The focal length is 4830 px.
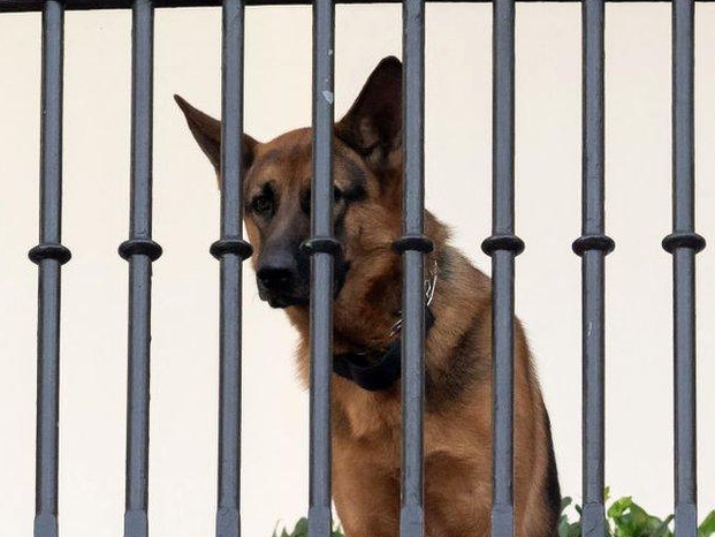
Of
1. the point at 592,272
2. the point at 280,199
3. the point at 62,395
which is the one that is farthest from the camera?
the point at 62,395

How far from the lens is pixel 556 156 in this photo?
13.7 meters

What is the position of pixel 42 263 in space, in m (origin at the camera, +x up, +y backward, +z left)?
(0.01, -7.95, 0.52)

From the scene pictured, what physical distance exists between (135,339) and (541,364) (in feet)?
18.9

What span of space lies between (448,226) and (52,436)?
364 centimetres

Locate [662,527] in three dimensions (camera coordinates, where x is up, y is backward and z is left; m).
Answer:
(-0.56, -10.47, -0.66)

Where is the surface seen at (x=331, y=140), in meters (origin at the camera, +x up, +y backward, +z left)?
(0.21, -7.91, 0.04)

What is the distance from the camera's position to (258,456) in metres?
13.6

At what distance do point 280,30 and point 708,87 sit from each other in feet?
4.07

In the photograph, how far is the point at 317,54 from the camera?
7895 mm

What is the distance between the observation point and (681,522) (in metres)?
7.55

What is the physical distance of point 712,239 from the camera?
13.6m

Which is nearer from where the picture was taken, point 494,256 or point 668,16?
point 494,256

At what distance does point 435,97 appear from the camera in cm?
1390

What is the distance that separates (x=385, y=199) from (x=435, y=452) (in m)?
0.60

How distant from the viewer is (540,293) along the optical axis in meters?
13.7

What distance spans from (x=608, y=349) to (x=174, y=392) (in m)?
1.22

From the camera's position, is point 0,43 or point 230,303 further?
point 0,43

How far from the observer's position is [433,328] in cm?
1057

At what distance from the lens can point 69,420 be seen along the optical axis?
13.4m

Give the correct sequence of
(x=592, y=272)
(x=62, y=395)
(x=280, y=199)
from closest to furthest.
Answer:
(x=592, y=272)
(x=280, y=199)
(x=62, y=395)

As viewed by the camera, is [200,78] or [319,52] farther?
[200,78]

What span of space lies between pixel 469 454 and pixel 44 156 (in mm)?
2539
